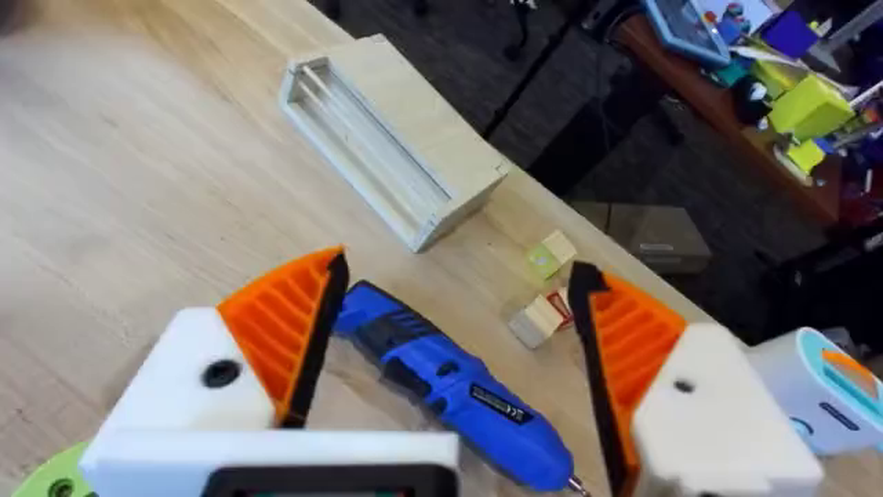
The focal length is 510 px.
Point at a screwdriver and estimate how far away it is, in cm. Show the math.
Pixel: (455, 380)
Edges: (442, 424), (486, 367)
Span in pixels = sqrt((486 - 442)**2 + (424 - 367)**2) = 72 px
True span ~ 4.9 cm
Depth = focal length * true span / span in pixels = 510 * 4.9 / 72 = 34.7 cm
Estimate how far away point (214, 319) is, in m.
0.14
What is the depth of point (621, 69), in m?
2.89
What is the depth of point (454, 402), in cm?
33.8
